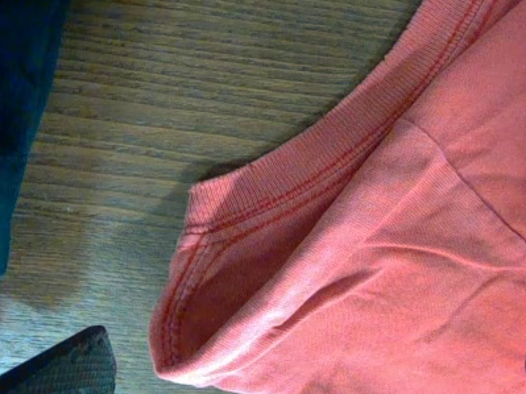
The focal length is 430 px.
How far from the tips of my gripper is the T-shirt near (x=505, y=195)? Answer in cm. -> Estimated at 10.4 cm.
